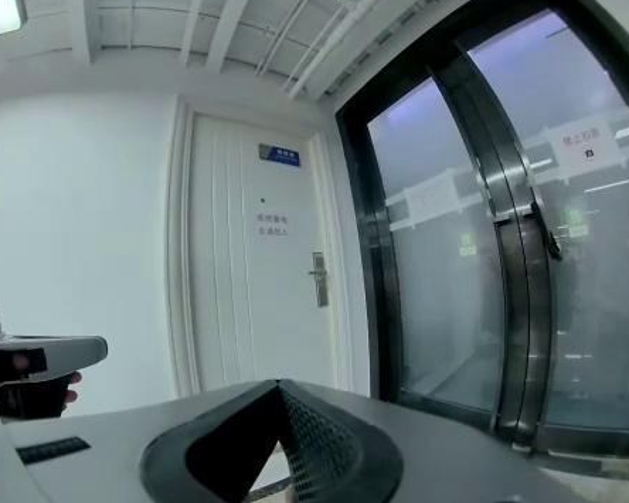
Question: If you measured from the camera, how much farther would pixel (337, 111) be than pixel (183, 136)? Measure in cm.
Answer: 72.7 cm

Question: What's the length of the vector from pixel (186, 346) to pixel (363, 216)? Measure in cm.
Answer: 134.1 cm

Question: Please verify whether the lens is less than 70 cm from pixel (363, 216). Yes or no?
Answer: No

